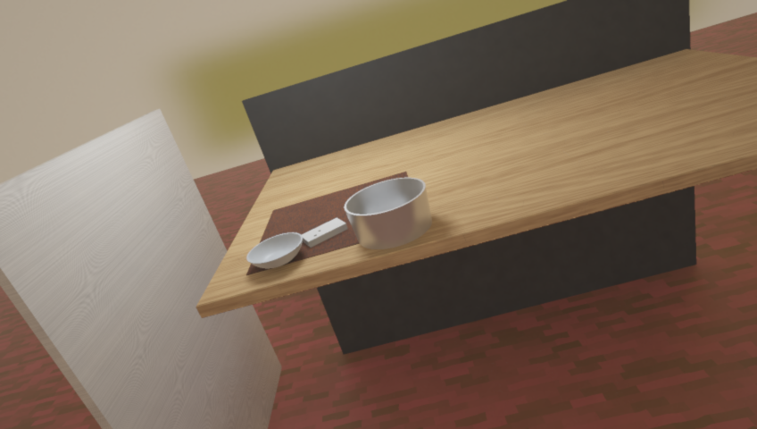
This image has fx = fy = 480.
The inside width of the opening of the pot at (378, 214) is 149 mm.
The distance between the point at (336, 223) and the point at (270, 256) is 148 mm.
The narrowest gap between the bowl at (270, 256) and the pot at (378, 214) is 101 mm.
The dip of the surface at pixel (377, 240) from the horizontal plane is 85 degrees.
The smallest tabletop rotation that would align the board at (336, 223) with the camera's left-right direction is 29 degrees.
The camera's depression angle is 23 degrees.
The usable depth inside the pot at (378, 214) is 69 mm.
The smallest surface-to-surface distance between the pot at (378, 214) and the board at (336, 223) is 40 mm.
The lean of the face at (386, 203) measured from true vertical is 4 degrees.
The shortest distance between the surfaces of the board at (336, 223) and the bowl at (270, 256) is 13 mm.
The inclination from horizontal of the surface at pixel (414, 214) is 86 degrees.
